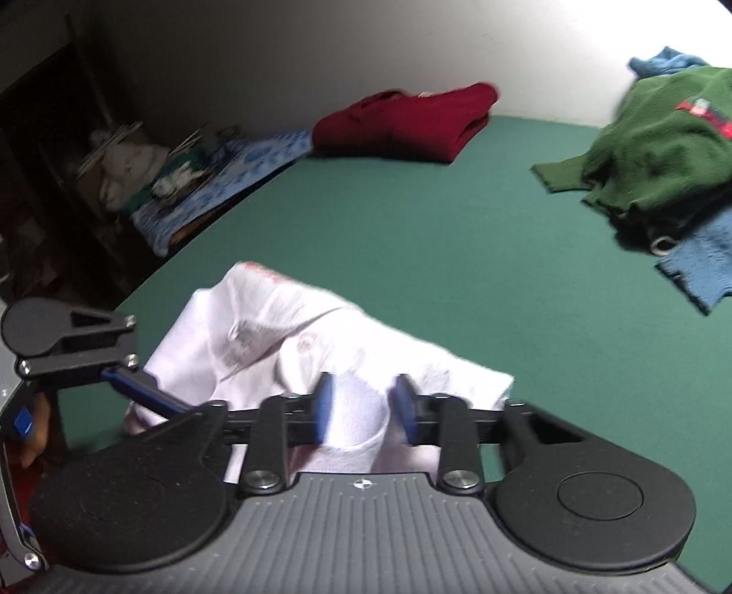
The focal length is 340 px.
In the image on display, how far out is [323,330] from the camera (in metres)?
0.200

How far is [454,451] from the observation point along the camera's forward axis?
0.219 ft

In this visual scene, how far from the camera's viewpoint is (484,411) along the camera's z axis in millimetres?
93

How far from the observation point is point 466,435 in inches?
2.95

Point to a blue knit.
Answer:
(705, 261)

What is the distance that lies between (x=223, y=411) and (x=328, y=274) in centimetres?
24.5

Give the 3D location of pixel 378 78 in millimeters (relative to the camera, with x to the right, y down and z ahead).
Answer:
(31, -467, 625)

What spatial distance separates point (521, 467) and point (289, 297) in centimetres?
19.4

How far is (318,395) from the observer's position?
0.358 feet

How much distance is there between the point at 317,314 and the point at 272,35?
0.853 meters

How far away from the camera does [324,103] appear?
759 mm

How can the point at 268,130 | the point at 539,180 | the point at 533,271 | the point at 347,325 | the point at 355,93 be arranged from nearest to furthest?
1. the point at 347,325
2. the point at 533,271
3. the point at 539,180
4. the point at 355,93
5. the point at 268,130

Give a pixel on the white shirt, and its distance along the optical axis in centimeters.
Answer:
(293, 338), 19.9 centimeters

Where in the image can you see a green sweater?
(664, 146)

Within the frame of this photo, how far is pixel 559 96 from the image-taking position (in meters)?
0.427

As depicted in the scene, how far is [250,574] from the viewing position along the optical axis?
3.0 centimetres

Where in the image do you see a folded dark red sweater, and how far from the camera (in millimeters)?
(412, 121), 429 millimeters

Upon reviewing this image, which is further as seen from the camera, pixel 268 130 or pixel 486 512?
pixel 268 130

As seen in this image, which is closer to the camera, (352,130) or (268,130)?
(352,130)

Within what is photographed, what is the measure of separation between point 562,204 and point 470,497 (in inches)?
13.43

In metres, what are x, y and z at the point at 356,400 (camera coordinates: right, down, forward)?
(-0.003, 0.048, 0.151)
